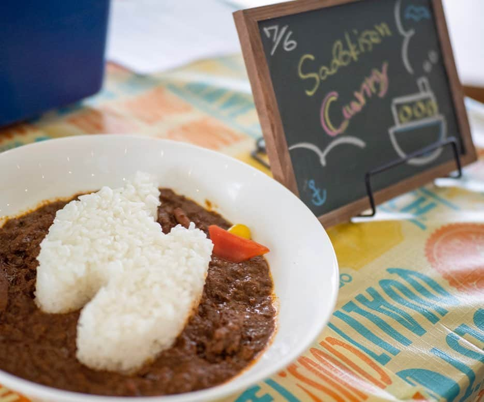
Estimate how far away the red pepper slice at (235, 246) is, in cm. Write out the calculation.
Edges: (208, 227), (268, 251)
Real size ~ 3.6 cm
Size in the image = sqrt((268 - 208)**2 + (251 - 227)**2) = 65 px
Focal length ~ 960 px
Distance from the camera = focal length * real size / size in the image = 960 * 3.6 / 65 = 53.2 cm
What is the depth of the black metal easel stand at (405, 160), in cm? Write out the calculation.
Edges: (357, 216), (462, 169)
Real size ~ 7.4 cm
Size in the image = sqrt((462 - 357)**2 + (216 - 169)**2) = 115 px
Distance from the camera = focal length * real size / size in the image = 960 * 7.4 / 115 = 61.8 cm
